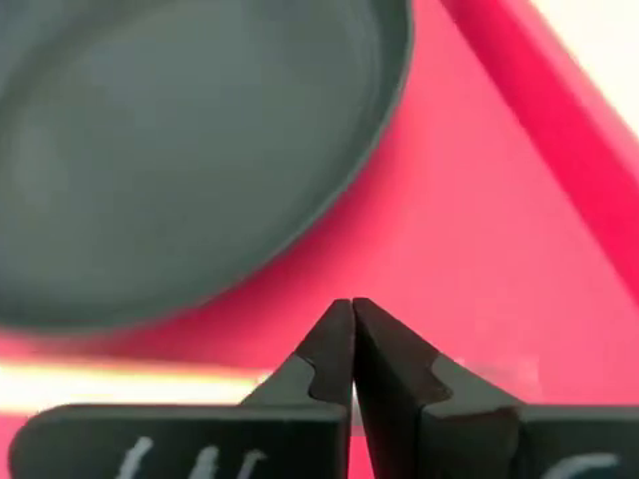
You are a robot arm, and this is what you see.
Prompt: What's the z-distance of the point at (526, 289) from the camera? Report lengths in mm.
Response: 146

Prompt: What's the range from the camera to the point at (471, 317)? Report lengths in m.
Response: 0.146

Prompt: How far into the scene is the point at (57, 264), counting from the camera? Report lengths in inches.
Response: 6.6

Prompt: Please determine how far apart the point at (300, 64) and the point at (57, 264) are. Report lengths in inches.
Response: 5.2

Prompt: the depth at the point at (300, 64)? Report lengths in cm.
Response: 18.7

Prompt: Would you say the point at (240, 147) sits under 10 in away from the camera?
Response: yes

